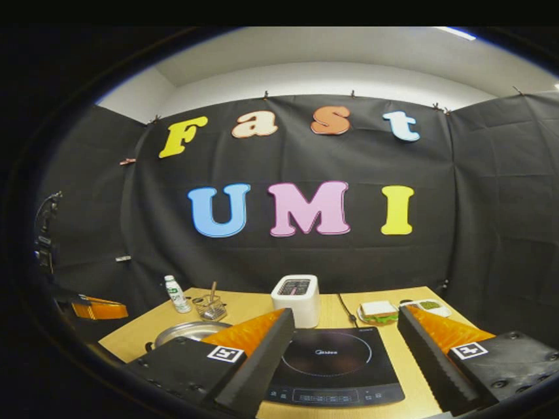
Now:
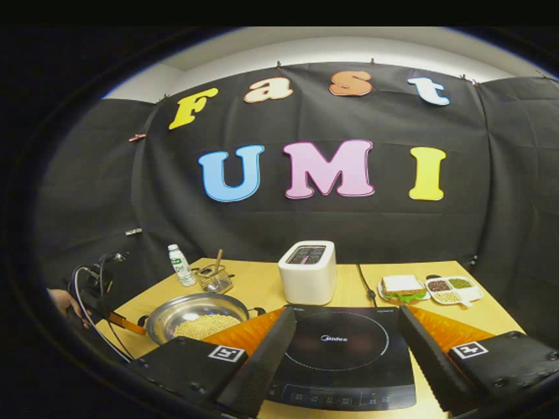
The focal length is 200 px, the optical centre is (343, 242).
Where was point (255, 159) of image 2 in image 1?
[241, 197]
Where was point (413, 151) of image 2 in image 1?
[384, 190]
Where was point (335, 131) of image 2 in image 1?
[314, 172]
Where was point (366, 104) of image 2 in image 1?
[343, 143]
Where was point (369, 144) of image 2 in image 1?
[345, 185]
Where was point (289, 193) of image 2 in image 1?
[273, 231]
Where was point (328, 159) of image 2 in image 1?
[308, 199]
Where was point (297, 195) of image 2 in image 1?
[280, 234]
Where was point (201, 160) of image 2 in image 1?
[191, 195]
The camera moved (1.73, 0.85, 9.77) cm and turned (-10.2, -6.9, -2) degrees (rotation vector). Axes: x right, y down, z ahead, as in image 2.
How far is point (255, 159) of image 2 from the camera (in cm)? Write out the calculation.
Same point in image 1: (241, 197)
Lens distortion: too large to triangulate
Depth by eye: about 77.0 cm
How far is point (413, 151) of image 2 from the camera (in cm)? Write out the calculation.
Same point in image 1: (384, 190)
Lens distortion: too large to triangulate
Depth by eye: about 72.1 cm
